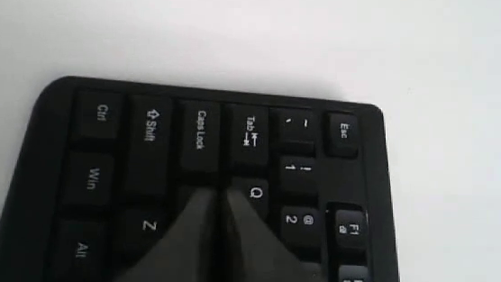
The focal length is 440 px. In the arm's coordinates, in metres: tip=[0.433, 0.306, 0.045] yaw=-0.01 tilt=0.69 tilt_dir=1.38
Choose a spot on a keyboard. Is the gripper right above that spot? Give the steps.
Keyboard: at (117, 153)
Where the gripper would land: (191, 251)
Gap right in the image ≈ -0.030 m
Gap up in the image ≈ 0.034 m
Image right, in the arm's axes = (cos(yaw), sin(yaw)) = (cos(-0.01), sin(-0.01)) = (1.000, -0.010)
Image up, in the arm's axes = (-sin(yaw), cos(yaw)) = (0.010, 1.000)
Move = gap right × image right + gap up × image up = -0.030 × (1.000, -0.010) + 0.034 × (0.010, 1.000) = (-0.030, 0.034) m
Goal = tip + move = (0.433, 0.306) + (-0.030, 0.034) = (0.403, 0.340) m
Distance to move = √((-0.030)² + 0.034²) = 0.045 m
Lined up (within 0.02 m)? 0.045 ≥ 0.02, so no
